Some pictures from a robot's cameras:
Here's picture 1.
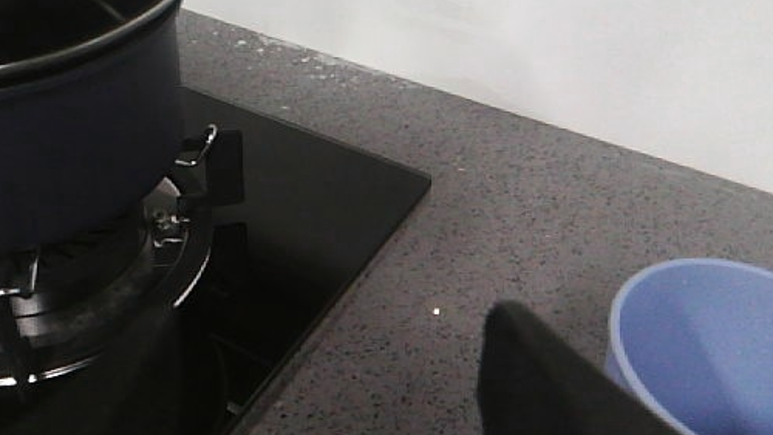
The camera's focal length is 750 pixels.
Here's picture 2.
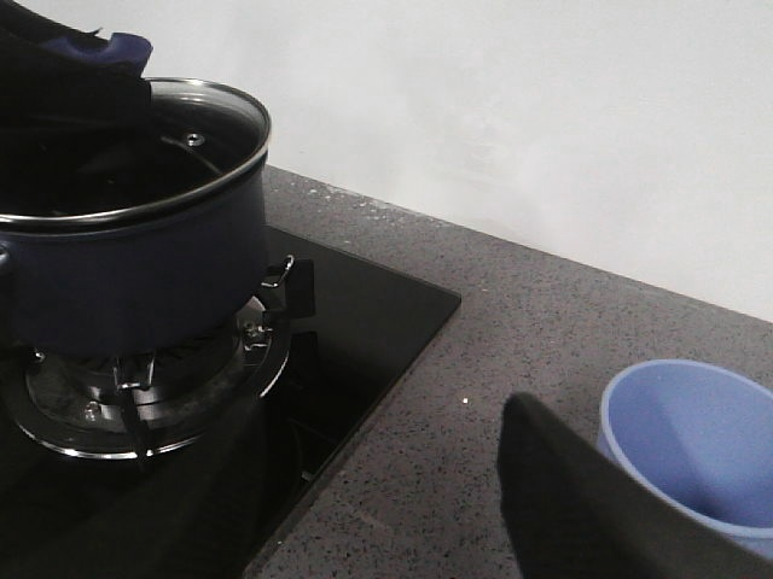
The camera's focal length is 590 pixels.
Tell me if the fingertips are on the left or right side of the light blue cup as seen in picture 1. Left
